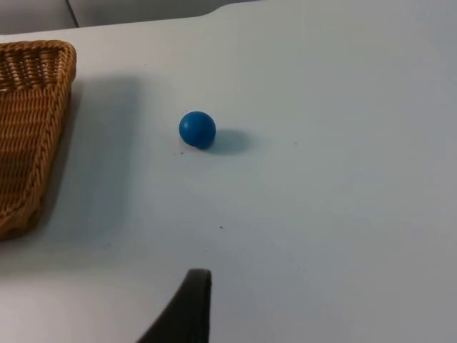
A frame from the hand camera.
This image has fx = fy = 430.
Prompt: Hey, how wide's the ball? I need it in centimetres. Tell me briefly.
Response: Around 4.4 cm across.

Prompt: Compute the depth of the ball in camera coordinates. I need it in centimetres. Tell me briefly.
Response: 50.0 cm or so.

